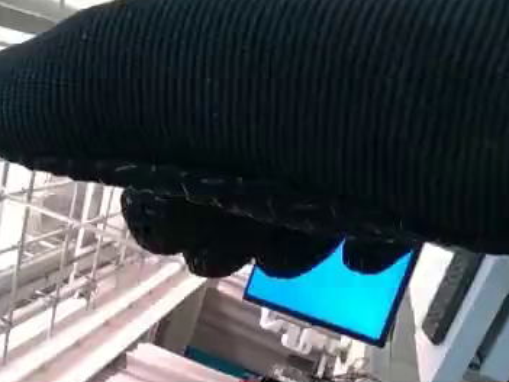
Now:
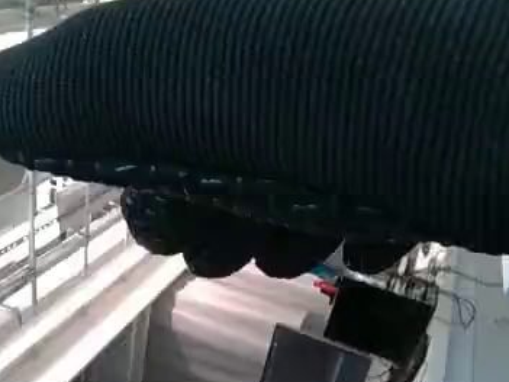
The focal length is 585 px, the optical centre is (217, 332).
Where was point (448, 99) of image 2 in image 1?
on the gripper
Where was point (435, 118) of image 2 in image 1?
on the gripper
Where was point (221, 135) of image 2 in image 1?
on the gripper
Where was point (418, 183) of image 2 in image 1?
on the gripper
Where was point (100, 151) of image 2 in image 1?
on the gripper
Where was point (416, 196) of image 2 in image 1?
on the gripper
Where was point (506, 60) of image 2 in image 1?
on the gripper
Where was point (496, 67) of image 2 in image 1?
on the gripper
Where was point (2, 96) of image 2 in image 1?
on the gripper
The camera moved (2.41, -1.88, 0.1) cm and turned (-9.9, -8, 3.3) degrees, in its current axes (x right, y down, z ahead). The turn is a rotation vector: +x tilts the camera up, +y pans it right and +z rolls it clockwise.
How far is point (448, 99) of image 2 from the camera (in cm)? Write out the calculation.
Match in image 1: it moves with the camera, so can't triangulate
Estimated depth ~ 5.6 cm
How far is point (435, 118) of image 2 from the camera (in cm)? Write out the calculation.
Match in image 1: it moves with the camera, so can't triangulate
Estimated depth ~ 5.7 cm
